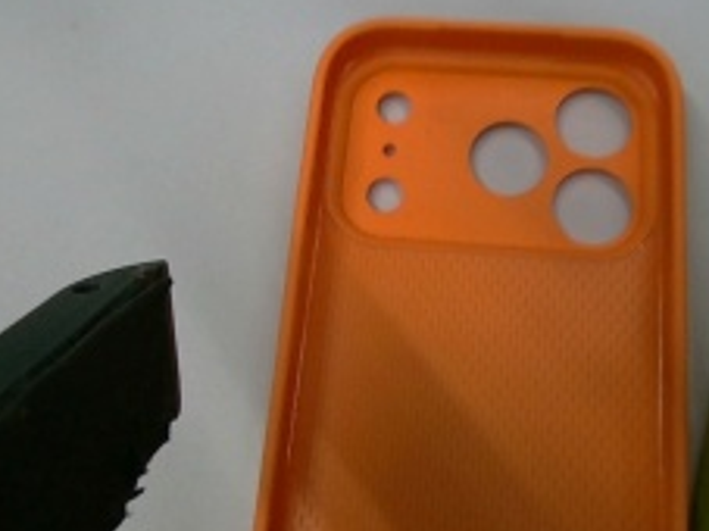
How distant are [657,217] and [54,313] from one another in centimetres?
11.2

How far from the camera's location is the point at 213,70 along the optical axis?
0.529ft

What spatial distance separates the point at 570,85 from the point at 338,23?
2.21 inches

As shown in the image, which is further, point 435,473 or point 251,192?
point 251,192

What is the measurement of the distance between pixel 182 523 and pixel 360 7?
4.64 inches

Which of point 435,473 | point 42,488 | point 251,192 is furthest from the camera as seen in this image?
point 251,192

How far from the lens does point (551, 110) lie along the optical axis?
144mm

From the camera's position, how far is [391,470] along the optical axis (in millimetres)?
132

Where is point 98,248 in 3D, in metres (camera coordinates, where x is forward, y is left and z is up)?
(0.154, 0.055, 0.004)

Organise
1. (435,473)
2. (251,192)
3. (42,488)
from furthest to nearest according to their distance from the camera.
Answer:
(251,192), (435,473), (42,488)

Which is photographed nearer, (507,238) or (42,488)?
(42,488)

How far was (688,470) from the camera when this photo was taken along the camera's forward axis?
0.124 m

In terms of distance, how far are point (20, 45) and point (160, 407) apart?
124 mm

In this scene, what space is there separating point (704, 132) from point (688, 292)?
3.6cm

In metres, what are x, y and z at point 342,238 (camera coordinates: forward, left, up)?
(0.145, 0.002, 0.006)

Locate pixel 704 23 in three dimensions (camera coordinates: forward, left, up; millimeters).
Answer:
(145, -81, 56)

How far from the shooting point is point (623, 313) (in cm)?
13.1

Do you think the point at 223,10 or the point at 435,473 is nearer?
the point at 435,473

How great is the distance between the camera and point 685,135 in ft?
0.427

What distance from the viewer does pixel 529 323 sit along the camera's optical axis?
0.134m

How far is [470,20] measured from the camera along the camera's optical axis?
154mm

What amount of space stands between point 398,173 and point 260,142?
0.106 ft

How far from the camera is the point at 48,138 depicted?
16.3cm
